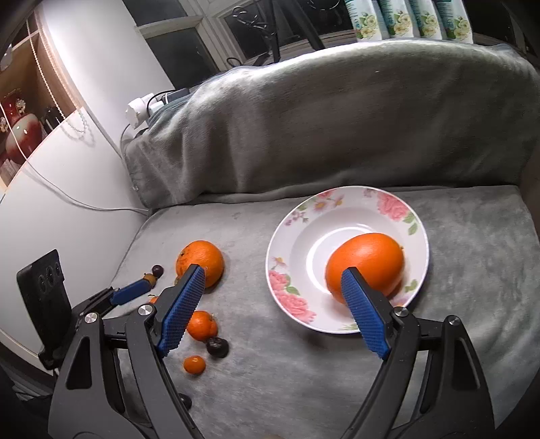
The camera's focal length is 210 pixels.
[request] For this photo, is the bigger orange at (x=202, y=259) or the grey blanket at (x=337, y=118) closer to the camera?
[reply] the grey blanket
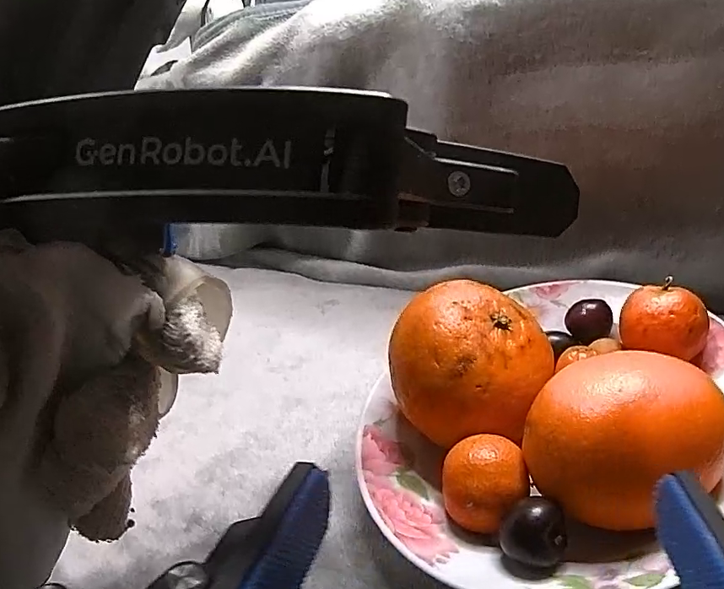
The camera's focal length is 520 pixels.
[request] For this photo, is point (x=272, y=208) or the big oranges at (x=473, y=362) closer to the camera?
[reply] point (x=272, y=208)
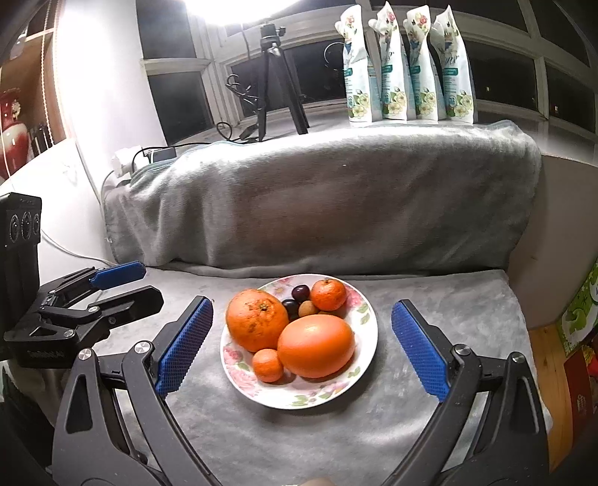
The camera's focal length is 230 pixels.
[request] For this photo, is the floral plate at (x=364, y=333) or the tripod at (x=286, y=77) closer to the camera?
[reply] the floral plate
